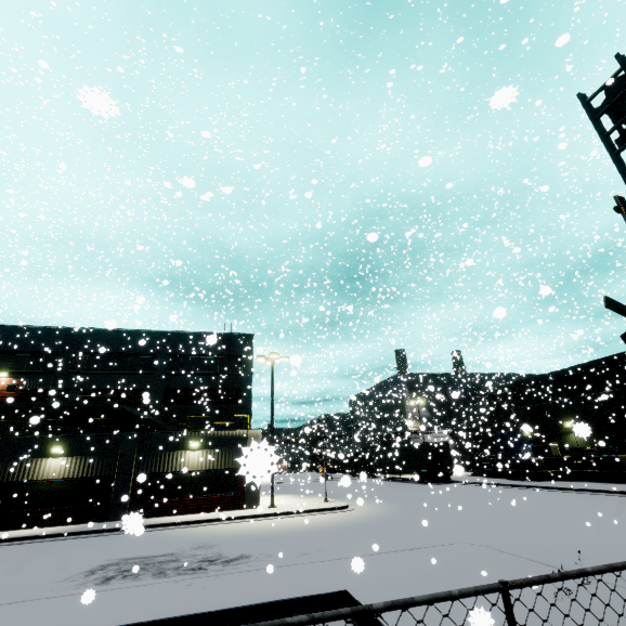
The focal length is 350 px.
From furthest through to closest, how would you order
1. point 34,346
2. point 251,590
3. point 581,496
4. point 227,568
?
1. point 34,346
2. point 581,496
3. point 227,568
4. point 251,590

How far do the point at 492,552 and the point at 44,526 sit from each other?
23.7m

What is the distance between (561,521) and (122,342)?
34203 mm

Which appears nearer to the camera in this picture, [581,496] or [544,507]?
[544,507]

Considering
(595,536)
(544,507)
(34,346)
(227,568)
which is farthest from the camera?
(34,346)

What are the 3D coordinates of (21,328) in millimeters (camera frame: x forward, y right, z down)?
(31317, -26037, 1412)

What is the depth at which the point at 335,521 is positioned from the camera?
18156 millimetres

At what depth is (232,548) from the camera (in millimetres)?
13634

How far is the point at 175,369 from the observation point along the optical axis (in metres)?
33.3

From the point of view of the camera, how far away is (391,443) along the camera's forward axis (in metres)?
58.6

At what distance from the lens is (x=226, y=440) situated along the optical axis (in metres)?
24.6

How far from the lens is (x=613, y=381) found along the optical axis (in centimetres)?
3481

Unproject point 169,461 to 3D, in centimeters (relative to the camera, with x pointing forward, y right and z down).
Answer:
(2323, -942, 979)

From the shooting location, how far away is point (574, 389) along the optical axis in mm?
38697

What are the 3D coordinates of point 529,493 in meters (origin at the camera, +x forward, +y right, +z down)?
(24.74, 15.27, 12.75)

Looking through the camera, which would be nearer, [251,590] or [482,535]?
[251,590]

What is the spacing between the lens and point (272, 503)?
75.4 ft

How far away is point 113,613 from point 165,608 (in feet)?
3.34

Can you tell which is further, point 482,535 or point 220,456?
point 220,456

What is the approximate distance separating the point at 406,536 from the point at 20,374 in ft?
108

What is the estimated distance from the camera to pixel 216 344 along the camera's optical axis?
35.0 meters

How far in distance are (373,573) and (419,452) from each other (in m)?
32.1

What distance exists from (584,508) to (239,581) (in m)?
18.0
